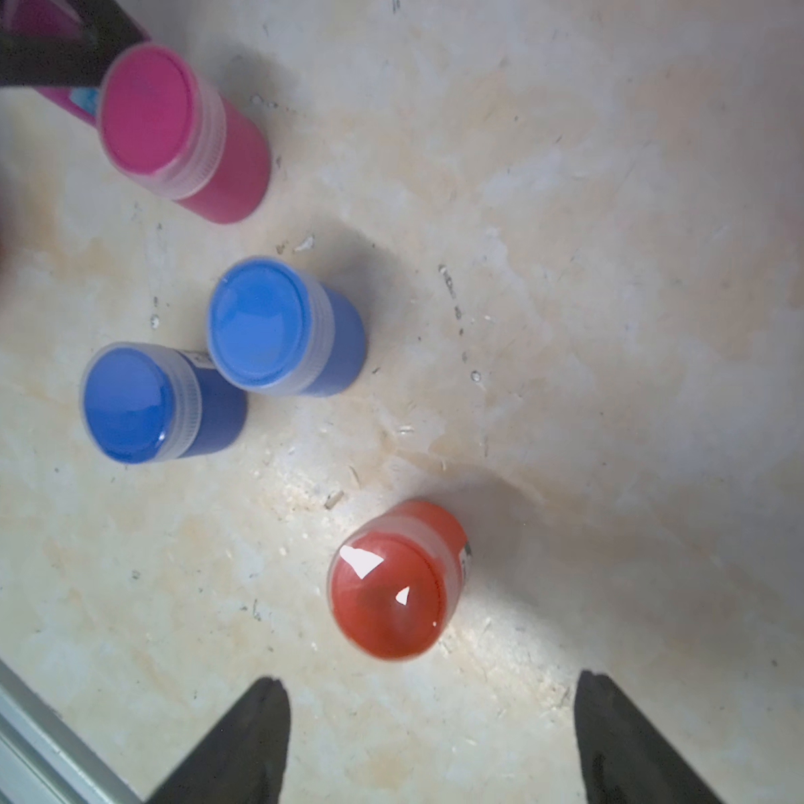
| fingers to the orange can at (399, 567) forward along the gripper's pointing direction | 2.0 centimetres. |
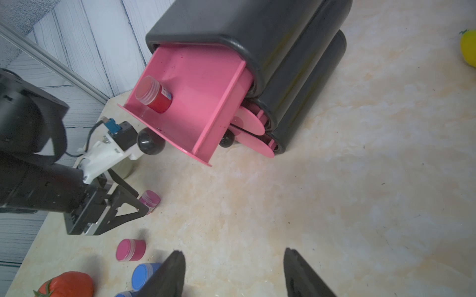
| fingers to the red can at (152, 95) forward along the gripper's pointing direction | 15.3 centimetres. |
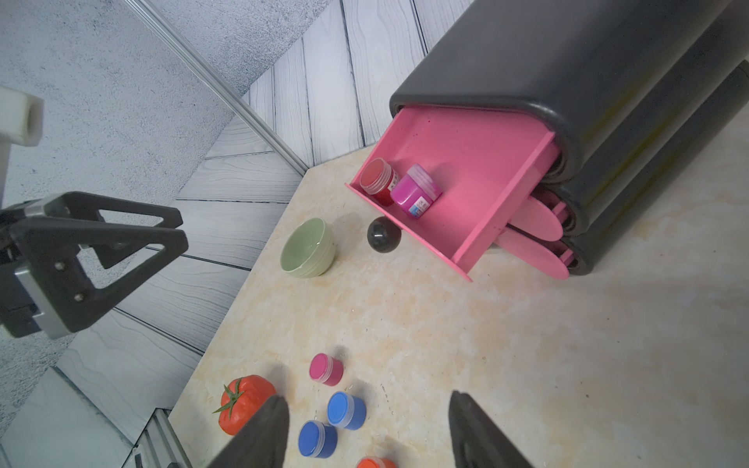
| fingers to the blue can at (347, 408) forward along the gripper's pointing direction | 12.0 centimetres. |
